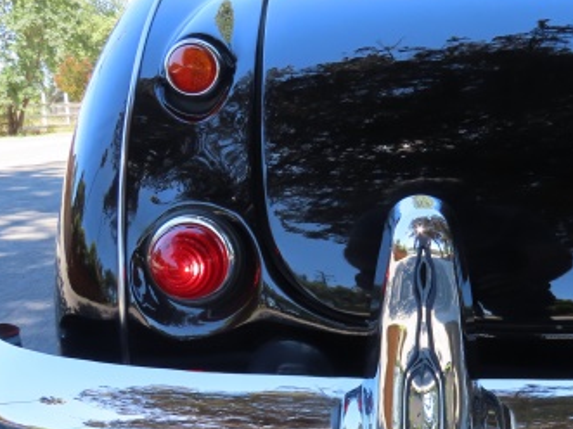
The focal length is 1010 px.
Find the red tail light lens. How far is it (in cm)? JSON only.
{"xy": [191, 260], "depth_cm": 86.9}
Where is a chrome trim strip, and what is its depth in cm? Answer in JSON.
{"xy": [127, 160], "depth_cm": 91.3}
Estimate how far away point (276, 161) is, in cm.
91.5
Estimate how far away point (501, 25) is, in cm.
100.8
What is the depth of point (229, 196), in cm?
89.7
